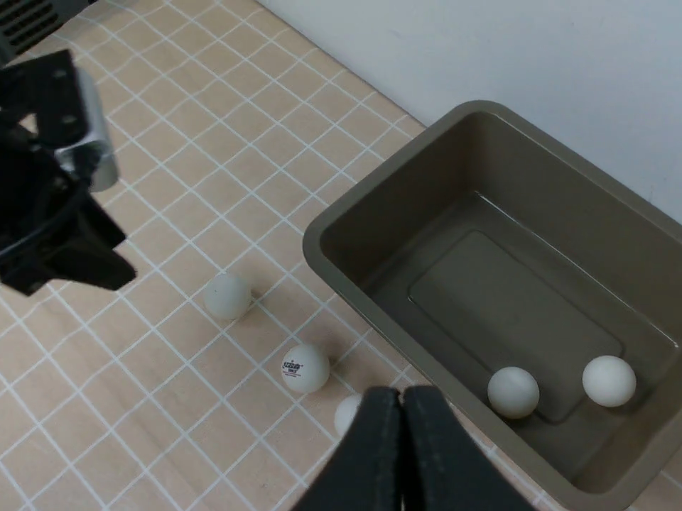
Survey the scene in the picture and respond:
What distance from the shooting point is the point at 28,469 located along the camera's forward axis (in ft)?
1.74

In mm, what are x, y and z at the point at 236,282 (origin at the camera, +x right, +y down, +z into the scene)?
(-90, 23, 562)

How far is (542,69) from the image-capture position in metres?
0.50

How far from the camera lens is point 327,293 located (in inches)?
23.18

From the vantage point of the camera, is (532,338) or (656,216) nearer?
(656,216)

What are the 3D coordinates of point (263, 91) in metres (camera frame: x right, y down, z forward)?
(-0.085, -0.181, 0.724)

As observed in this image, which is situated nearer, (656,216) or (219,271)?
(656,216)

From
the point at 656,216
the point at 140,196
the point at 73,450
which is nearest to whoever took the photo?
the point at 656,216

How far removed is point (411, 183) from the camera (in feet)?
1.85

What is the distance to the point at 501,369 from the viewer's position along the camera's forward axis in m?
0.51

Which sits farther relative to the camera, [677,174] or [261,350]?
[261,350]

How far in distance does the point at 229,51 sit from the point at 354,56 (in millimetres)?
152

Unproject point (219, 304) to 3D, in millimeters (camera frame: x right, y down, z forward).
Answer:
(-103, 42, 555)

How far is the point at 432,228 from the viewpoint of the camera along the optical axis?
0.61 meters

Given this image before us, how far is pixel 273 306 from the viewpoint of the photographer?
587mm

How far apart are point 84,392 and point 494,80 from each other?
440 millimetres

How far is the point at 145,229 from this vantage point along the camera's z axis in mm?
641

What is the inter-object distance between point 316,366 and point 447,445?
1.413 feet

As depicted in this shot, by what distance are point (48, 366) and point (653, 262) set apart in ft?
1.70

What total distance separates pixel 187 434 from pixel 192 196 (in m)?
0.24

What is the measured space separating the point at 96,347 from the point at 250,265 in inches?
5.93

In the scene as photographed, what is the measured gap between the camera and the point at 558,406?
51.4 centimetres

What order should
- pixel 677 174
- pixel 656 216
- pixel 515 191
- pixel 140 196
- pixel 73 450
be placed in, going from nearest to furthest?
1. pixel 677 174
2. pixel 656 216
3. pixel 73 450
4. pixel 515 191
5. pixel 140 196
